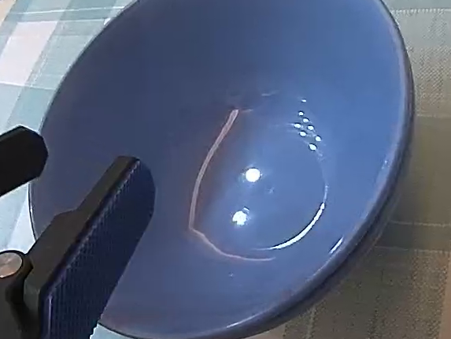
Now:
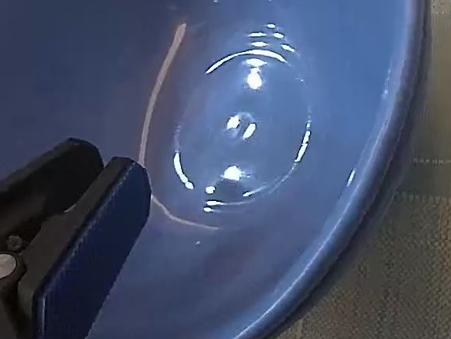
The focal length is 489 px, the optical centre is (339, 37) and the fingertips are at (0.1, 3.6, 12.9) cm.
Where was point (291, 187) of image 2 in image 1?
[309, 236]
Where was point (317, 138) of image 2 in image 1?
[330, 201]
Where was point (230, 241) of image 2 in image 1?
[258, 272]
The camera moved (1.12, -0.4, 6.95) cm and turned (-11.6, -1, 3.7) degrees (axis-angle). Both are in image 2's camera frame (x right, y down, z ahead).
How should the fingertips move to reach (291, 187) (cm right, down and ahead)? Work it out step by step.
Match in image 1: (309, 236)
Lens distortion: too large to triangulate
Depth by eye ≈ 16.5 cm
Right of the camera ≈ -1.7 cm
Down from the camera ≈ 5.2 cm
From the fingertips = (right, down, depth) − fingertips = (-1.7, 5.2, 16.5) − (0.1, 3.6, 12.9) = (-1.8, 1.6, 3.6) cm
Is that point where the fingertips would close? no
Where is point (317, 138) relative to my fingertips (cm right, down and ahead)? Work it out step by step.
Match in image 1: (330, 201)
Lens distortion: too large to triangulate
Depth by eye ≈ 16.8 cm
Right of the camera = (x − centre x) × depth ÷ focal length = (317 − 339) × 16.8 ÷ 489 = -0.8 cm
Down from the camera = (y − centre y) × depth ÷ focal length = (138 − 37) × 16.8 ÷ 489 = 3.5 cm
From the fingertips = (right, down, depth) − fingertips = (-0.8, 3.5, 16.8) − (0.1, 3.6, 12.9) = (-0.9, -0.1, 3.9) cm
Is that point where the fingertips would close? no
